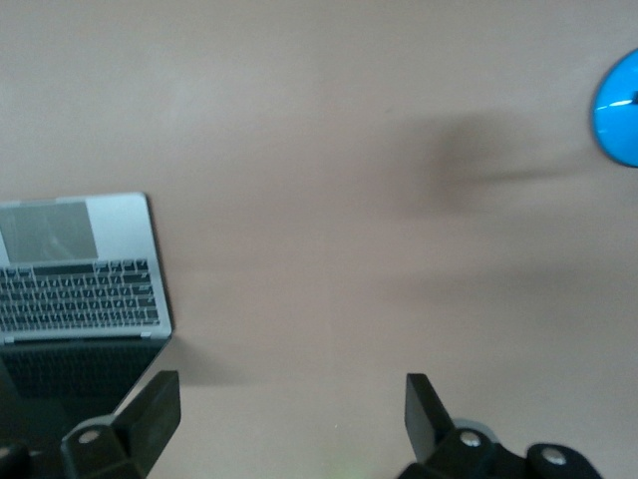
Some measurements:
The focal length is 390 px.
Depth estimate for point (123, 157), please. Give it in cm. 50.9 centimetres.
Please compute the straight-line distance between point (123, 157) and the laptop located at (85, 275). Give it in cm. 18.2 centimetres.
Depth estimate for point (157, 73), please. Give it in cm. 47.9 centimetres.
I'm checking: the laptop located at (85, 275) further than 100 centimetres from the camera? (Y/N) N.
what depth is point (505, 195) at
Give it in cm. 48.8 centimetres.
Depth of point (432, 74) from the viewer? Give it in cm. 45.8 centimetres.
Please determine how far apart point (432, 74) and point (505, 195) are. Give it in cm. 17.6 centimetres.
